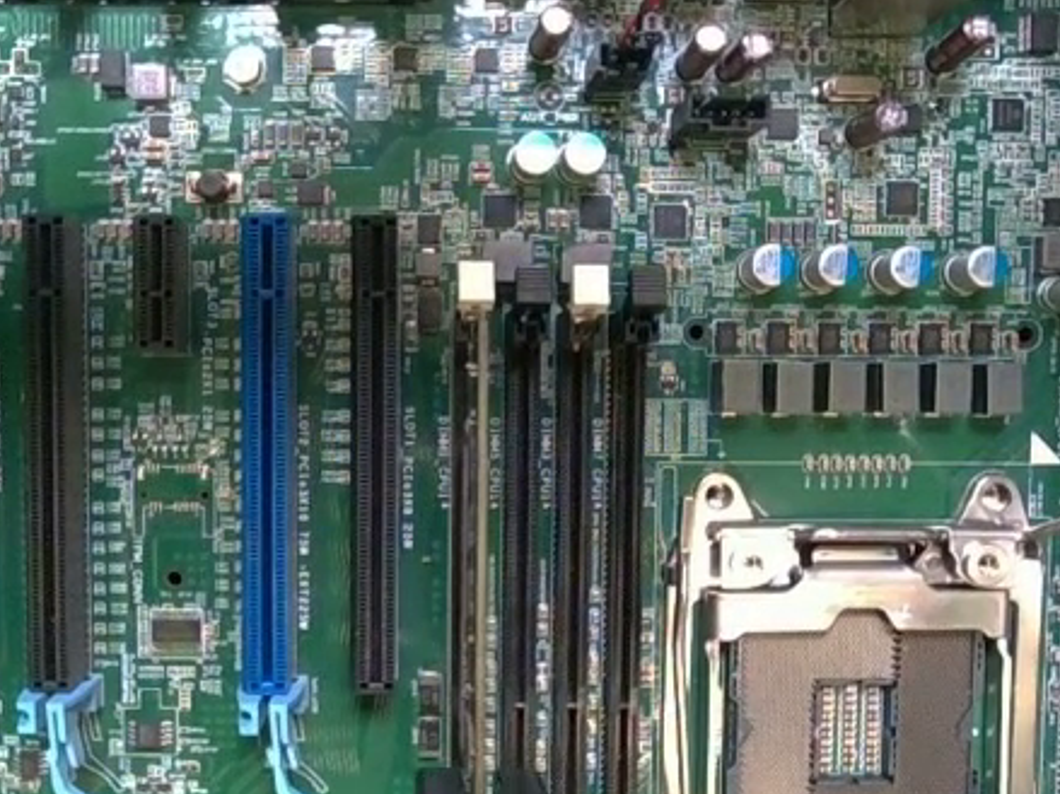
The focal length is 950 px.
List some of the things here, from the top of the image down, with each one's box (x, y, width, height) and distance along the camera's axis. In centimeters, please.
- black RAM slot: [350, 215, 51, 482]; 18.0 cm
- black RAM slot: [133, 215, 58, 142]; 17.9 cm
- black RAM slot: [22, 217, 67, 473]; 17.8 cm
- black RAM slot: [500, 304, 46, 463]; 18.6 cm
- black expansion slot: [449, 321, 34, 444]; 18.8 cm

